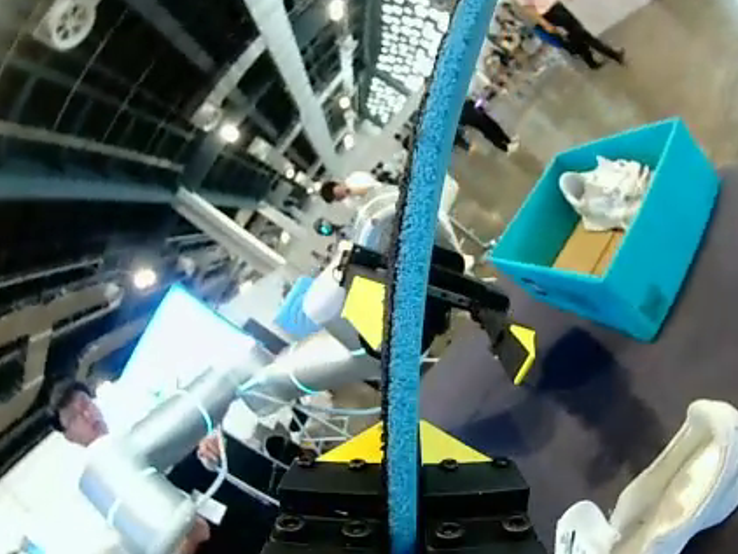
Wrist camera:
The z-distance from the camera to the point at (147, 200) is 5.46 metres.
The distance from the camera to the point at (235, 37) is 4.86 metres.
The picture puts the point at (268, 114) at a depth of 6.94 metres.
